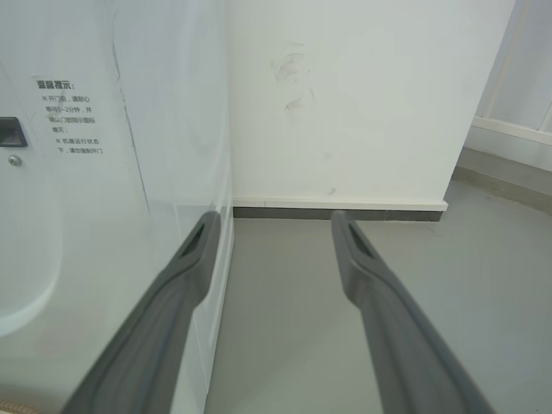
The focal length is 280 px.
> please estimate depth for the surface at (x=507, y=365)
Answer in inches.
About 22.0 inches.
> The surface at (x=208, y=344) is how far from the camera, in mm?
Maybe 487 millimeters.
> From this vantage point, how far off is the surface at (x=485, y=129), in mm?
Looks like 1341 millimeters.
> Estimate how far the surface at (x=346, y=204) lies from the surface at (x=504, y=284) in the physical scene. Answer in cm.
approx 47.6 centimeters
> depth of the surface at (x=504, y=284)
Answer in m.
Around 0.752 meters.
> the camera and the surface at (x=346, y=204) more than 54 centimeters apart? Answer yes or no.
Yes
